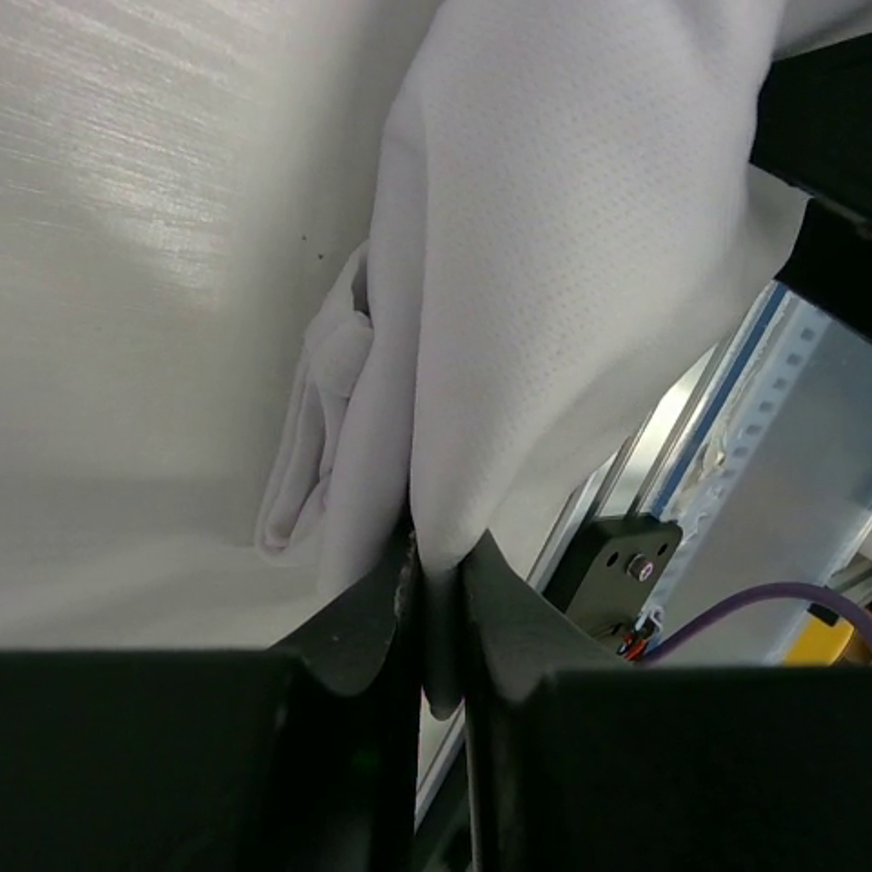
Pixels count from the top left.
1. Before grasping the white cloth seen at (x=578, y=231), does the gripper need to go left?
no
